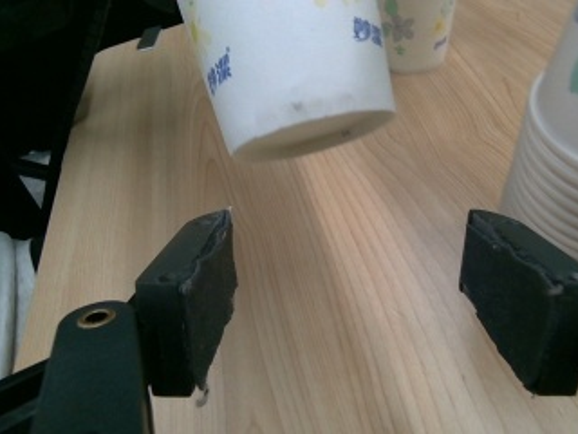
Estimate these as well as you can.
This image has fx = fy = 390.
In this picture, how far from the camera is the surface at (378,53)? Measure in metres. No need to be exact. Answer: That's 0.10 m.
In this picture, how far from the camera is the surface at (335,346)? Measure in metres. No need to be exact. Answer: That's 0.19 m.
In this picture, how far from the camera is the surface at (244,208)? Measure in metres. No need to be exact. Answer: That's 0.26 m.
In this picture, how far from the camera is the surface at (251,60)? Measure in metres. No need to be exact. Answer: That's 0.10 m.
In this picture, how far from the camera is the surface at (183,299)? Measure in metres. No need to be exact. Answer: That's 0.07 m.
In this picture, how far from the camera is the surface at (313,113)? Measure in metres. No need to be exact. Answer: That's 0.10 m.
